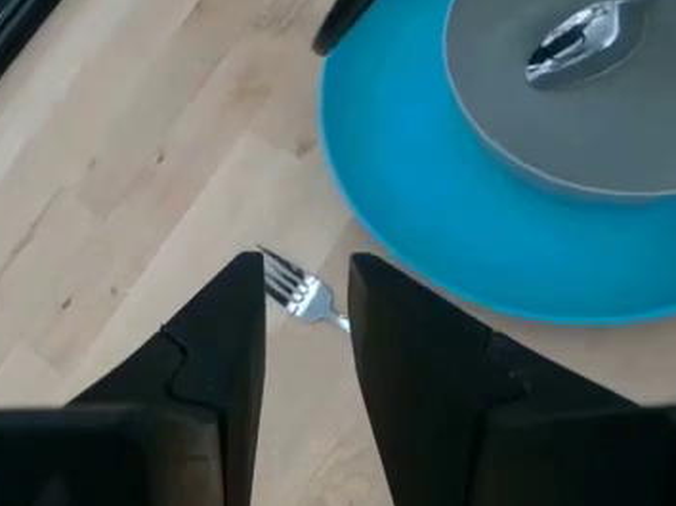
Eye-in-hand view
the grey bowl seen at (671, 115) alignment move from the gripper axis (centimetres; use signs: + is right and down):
[20, 2]
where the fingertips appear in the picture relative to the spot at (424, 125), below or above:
below
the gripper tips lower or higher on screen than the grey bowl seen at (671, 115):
lower
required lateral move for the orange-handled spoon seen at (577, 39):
right
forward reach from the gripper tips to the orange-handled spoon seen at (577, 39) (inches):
9
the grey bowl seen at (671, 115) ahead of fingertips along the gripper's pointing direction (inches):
8
